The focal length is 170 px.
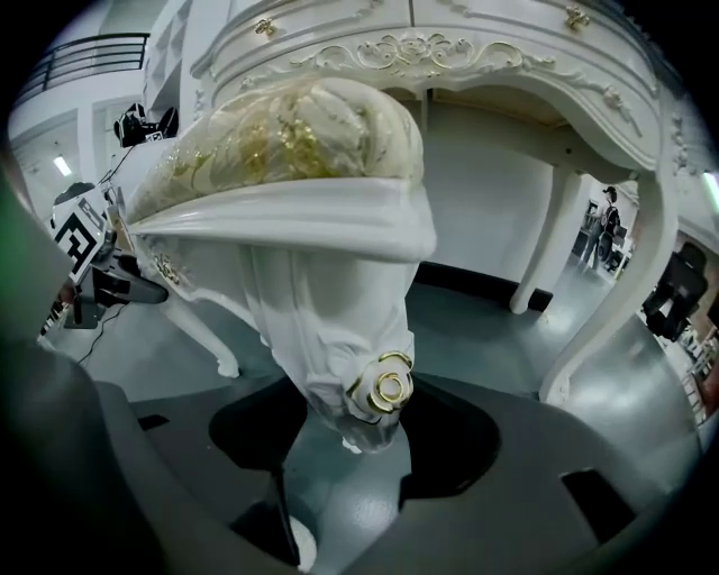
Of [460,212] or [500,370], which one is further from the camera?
[460,212]

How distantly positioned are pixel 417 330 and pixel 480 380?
213 mm

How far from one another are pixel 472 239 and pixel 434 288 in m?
0.22

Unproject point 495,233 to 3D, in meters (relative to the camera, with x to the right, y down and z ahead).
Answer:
(0.429, -0.166, 0.433)

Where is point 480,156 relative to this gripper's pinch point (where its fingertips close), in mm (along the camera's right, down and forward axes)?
(347, -414, 238)

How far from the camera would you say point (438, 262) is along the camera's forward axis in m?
0.56

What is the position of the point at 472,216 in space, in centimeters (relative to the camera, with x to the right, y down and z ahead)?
(34.7, -21.3, 44.0)

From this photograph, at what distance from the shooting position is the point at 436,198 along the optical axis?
0.46 metres

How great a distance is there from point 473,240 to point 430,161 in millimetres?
277

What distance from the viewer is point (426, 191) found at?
1.503ft

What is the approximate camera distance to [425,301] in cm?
57.2

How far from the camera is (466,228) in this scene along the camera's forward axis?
0.47m

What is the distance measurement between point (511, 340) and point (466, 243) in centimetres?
34.6

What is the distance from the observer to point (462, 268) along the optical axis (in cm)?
53.4

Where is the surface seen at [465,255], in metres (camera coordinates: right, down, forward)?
(0.358, -0.103, 0.508)

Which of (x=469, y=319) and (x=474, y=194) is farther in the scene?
(x=469, y=319)

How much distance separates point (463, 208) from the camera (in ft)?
1.44

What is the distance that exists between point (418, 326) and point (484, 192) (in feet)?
1.46

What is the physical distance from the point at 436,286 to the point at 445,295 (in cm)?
4.7

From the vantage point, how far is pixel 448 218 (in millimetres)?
472

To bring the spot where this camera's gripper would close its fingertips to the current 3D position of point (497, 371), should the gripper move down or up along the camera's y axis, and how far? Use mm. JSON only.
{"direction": "down", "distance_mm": 170}

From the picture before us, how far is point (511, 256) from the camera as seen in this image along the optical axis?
0.44 m

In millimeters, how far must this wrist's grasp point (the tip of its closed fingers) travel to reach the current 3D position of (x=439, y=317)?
490

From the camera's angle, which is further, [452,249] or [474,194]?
[452,249]
